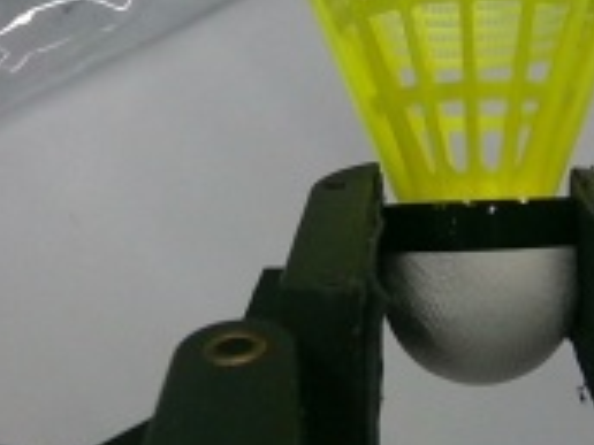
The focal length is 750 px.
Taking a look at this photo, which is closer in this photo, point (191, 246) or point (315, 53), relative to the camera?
point (191, 246)

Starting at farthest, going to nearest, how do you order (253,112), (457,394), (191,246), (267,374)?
(253,112), (191,246), (457,394), (267,374)

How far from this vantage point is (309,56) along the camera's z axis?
297mm

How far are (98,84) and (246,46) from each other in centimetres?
5.7

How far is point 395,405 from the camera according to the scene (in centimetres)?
22.3

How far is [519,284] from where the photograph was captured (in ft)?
0.29

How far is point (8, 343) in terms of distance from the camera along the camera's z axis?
236 mm

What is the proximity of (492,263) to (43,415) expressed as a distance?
0.566ft

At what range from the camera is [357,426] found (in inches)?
2.97

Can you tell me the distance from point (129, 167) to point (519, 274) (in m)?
0.20

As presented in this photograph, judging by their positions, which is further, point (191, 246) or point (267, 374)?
point (191, 246)

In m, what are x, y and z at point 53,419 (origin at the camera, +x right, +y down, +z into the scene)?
(-0.066, 0.055, 0.224)

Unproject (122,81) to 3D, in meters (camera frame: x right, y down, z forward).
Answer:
(-0.063, -0.053, 0.289)

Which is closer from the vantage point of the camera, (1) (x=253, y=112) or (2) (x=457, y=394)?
(2) (x=457, y=394)

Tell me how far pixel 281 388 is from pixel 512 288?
0.115 ft

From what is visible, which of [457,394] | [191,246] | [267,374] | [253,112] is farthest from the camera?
[253,112]

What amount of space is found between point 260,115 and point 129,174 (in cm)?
5.1

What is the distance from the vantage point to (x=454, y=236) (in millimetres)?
88

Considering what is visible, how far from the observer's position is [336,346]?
0.244 feet

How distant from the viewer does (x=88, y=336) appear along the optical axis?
0.777 ft

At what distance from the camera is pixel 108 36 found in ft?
0.98

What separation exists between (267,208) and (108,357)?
2.70 inches

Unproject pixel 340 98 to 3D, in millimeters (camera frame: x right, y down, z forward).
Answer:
(17, -48, 286)
